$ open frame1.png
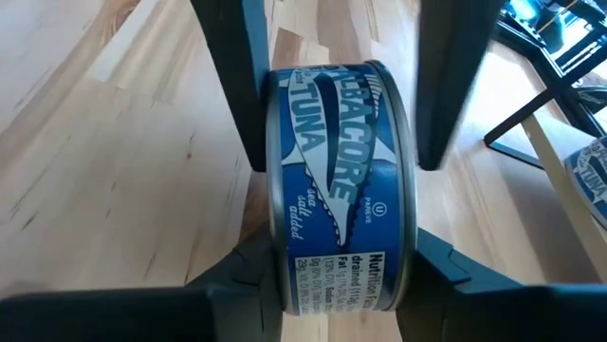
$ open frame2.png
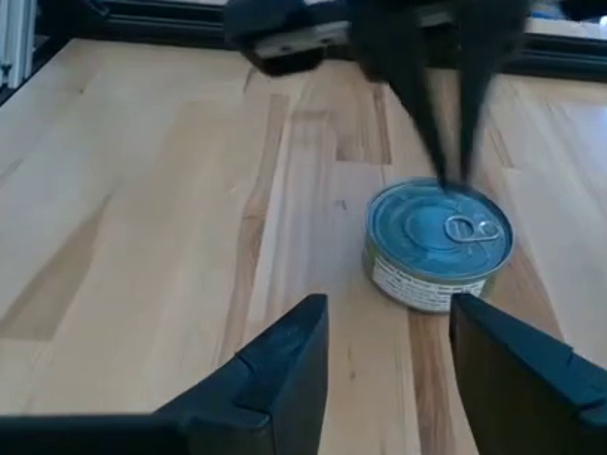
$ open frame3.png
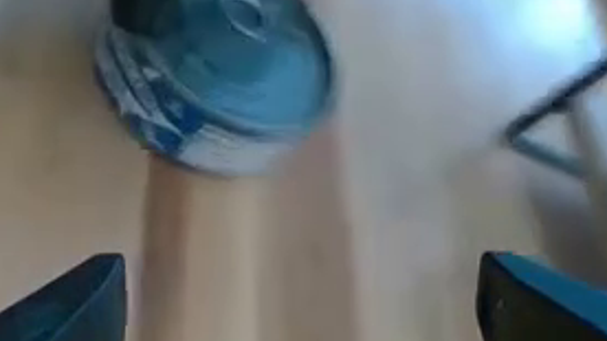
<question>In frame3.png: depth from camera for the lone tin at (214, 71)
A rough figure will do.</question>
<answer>239mm</answer>
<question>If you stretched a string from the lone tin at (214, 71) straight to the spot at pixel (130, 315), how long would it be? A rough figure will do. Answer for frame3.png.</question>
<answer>85mm</answer>
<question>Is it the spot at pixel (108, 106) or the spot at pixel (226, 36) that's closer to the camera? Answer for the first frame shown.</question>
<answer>the spot at pixel (226, 36)</answer>
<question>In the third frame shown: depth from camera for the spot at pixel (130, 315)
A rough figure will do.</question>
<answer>205mm</answer>
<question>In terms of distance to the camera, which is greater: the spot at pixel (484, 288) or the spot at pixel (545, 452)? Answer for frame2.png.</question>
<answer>the spot at pixel (484, 288)</answer>
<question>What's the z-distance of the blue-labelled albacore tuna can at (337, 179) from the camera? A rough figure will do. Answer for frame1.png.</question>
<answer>69mm</answer>
